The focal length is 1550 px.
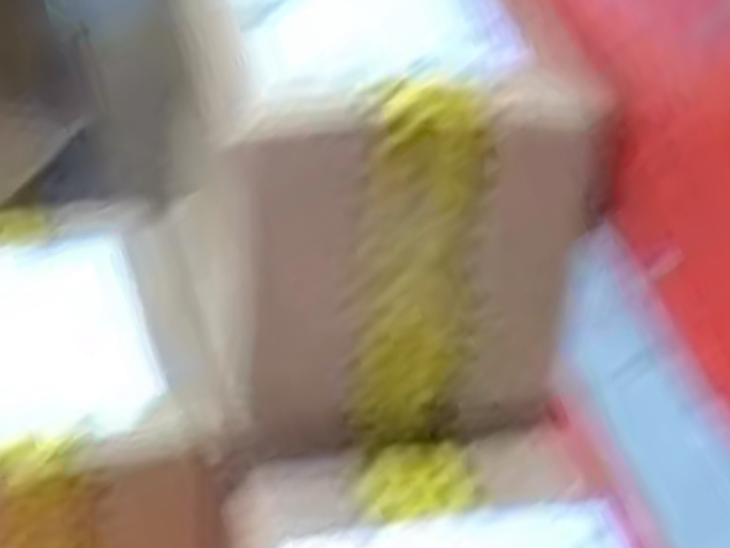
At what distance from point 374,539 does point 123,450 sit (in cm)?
13.3

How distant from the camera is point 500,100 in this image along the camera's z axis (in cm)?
64.2

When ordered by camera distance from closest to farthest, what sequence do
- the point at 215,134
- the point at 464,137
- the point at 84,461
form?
the point at 464,137, the point at 84,461, the point at 215,134

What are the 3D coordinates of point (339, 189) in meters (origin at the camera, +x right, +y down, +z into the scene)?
(-0.011, -0.036, 0.673)

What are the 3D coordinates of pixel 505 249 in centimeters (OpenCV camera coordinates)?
(6.1, -1.0, 67.2)

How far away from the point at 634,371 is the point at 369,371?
0.137 meters

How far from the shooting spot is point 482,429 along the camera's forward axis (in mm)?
720

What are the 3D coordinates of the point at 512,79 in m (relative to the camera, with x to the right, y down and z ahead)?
(0.061, -0.081, 0.652)

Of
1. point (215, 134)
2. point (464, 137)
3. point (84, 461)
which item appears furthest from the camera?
point (215, 134)

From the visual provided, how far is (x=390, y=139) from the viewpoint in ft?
2.077

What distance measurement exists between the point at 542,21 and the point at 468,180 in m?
0.090

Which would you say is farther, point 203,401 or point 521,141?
point 203,401

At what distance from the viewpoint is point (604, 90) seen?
65.2 centimetres

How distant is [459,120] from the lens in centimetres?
63.4

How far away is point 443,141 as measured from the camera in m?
0.631

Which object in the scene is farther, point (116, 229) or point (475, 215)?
point (116, 229)

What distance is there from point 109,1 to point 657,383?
0.631 m

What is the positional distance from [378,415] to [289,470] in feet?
0.155

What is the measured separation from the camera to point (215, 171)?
0.854m

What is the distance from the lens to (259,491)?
677mm

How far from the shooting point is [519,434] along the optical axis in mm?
723

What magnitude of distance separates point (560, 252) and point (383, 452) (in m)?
0.119

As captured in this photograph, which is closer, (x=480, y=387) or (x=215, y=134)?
(x=480, y=387)
